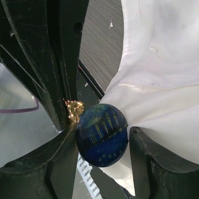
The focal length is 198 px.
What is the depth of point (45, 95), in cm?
15.1
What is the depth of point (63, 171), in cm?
8.9
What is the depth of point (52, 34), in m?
0.125
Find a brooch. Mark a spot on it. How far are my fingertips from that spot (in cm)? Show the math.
Where the fingertips would meet: pixel (103, 128), depth ≈ 14.9 cm
Brooch: pixel (102, 134), depth ≈ 12.9 cm
Ahead = object depth - fingertip depth = 12.9 - 14.9 = -2.0 cm
Right of the fingertips ≈ 0.0 cm
Down from the fingertips ≈ 0.2 cm
Total distance = √(ahead² + right² + down²) = √((-2.0)² + 0.0² + 0.2²) = 2.0 cm
